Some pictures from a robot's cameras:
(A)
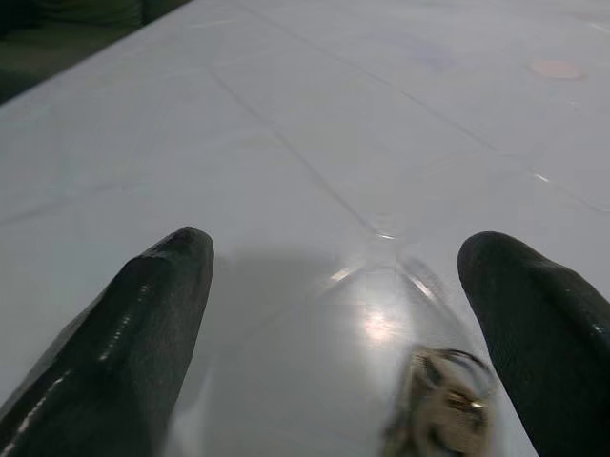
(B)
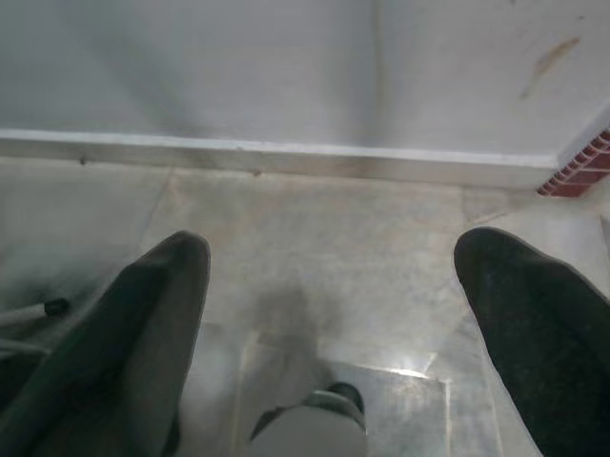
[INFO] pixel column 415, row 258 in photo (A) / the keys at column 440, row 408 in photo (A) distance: 0.064 metres
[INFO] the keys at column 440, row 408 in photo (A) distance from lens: 0.113 metres
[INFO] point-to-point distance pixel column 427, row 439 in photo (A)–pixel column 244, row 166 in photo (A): 0.151 metres
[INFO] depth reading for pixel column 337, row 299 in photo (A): 0.145 metres
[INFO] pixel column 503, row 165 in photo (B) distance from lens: 0.599 metres
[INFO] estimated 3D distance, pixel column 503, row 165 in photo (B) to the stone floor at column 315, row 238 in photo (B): 0.326 metres
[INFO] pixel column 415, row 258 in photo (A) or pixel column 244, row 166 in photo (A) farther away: pixel column 244, row 166 in photo (A)
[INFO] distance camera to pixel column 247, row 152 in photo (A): 0.217 metres
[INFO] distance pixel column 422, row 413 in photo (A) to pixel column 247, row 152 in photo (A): 0.157 metres
